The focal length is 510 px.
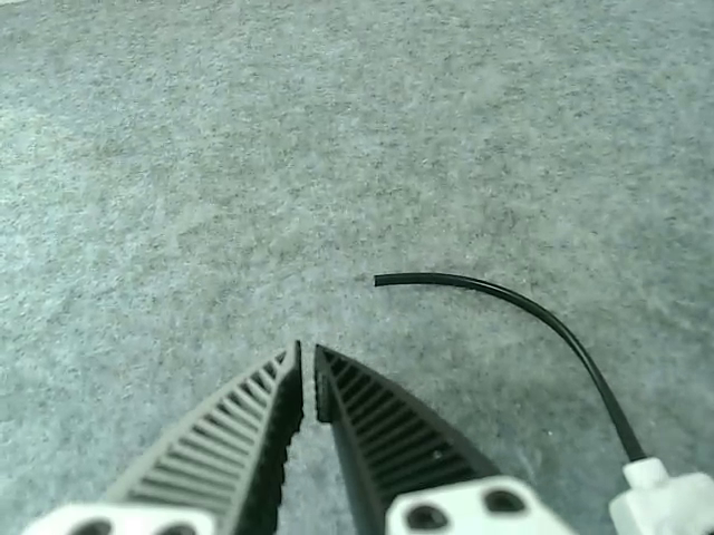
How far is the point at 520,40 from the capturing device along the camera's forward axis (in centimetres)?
27.1

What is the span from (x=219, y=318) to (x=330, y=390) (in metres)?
0.102

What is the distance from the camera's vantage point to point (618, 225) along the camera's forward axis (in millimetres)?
205

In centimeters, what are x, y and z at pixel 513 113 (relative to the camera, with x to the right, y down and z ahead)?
(8.0, -7.1, 24.4)

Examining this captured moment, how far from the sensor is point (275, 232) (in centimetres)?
22.1

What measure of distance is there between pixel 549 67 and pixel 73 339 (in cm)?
25.4

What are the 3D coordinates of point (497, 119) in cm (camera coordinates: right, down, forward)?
(7.2, -6.8, 24.2)

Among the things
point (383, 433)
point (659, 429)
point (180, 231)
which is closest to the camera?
point (383, 433)

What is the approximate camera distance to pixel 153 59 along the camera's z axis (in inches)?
11.72

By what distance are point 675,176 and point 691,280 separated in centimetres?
5.1

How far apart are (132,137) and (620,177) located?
0.770 ft

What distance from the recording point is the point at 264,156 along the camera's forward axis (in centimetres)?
24.7

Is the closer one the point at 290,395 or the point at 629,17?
the point at 290,395

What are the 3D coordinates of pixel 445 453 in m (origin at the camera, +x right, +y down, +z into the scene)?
(0.017, 0.033, 0.087)

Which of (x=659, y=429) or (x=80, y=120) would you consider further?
(x=80, y=120)

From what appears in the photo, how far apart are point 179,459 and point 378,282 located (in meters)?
0.125

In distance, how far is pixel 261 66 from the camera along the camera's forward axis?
284mm

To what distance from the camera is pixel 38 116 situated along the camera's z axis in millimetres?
280

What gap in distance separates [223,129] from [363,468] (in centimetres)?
21.3

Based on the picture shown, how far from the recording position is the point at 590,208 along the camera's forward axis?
21.1 centimetres

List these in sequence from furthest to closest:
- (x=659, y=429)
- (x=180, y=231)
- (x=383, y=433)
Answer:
(x=180, y=231) → (x=659, y=429) → (x=383, y=433)

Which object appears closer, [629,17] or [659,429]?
[659,429]

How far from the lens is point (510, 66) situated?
0.857 feet
